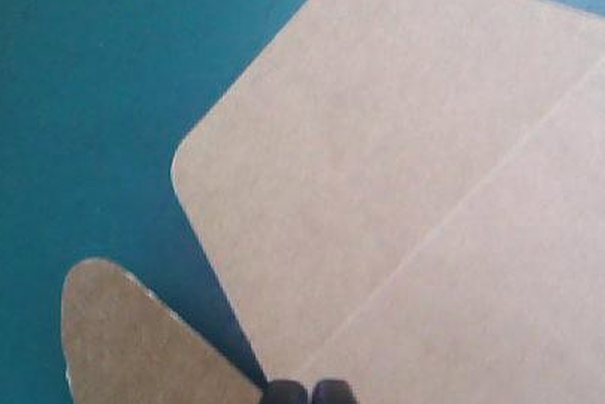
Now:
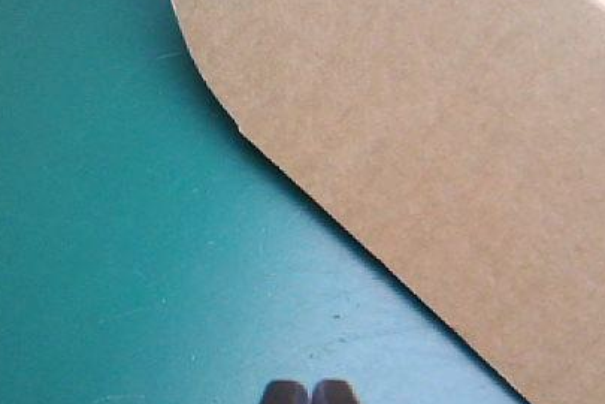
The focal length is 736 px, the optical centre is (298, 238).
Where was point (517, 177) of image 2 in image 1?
out of view
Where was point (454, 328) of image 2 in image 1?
out of view
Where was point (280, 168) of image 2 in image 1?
out of view
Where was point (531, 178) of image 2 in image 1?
out of view
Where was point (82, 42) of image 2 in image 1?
out of view
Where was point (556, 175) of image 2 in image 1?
out of view
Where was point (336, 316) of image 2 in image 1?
out of view
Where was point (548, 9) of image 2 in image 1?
out of view
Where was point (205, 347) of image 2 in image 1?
out of view
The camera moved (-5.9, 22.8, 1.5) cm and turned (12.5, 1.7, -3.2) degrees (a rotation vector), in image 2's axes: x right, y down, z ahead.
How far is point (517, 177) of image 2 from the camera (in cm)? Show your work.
Same point in image 1: out of view, so can't triangulate
Estimated depth ≈ 22.1 cm
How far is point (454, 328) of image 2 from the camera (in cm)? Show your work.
Same point in image 1: out of view, so can't triangulate
Estimated depth ≈ 23.7 cm
